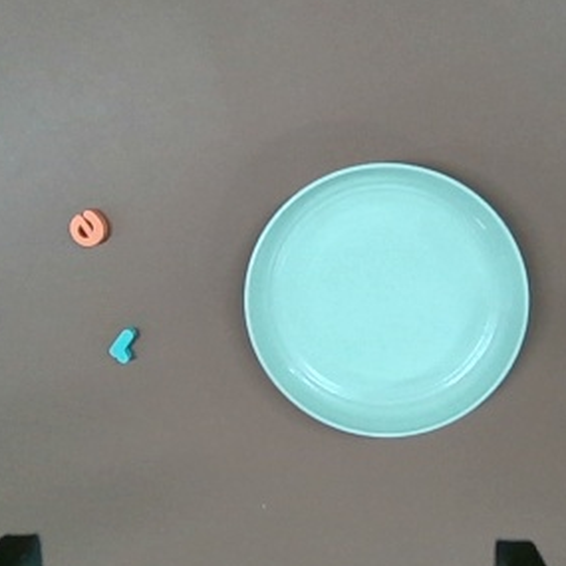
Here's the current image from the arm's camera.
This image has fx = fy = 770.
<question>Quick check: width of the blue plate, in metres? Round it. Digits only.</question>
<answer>0.20</answer>
